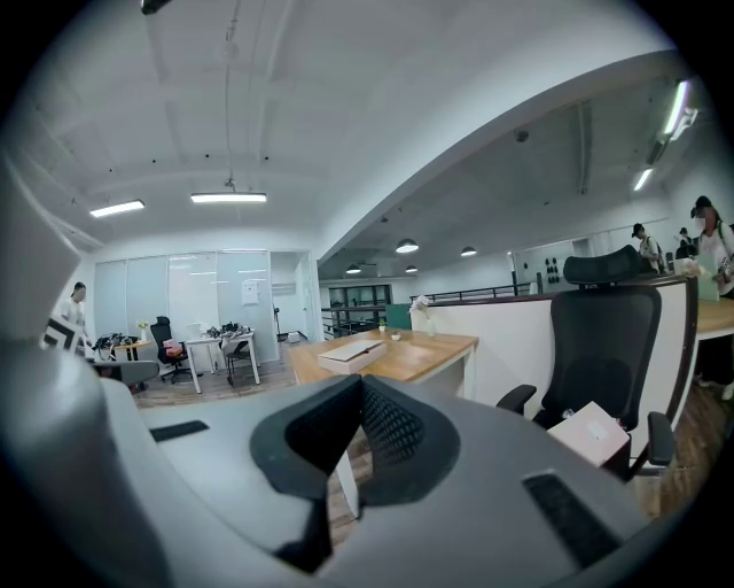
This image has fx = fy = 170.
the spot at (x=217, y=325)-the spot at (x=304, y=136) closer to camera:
spot at (x=304, y=136)
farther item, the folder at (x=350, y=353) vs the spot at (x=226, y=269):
spot at (x=226, y=269)
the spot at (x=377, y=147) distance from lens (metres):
1.74
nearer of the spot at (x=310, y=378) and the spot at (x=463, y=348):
spot at (x=310, y=378)
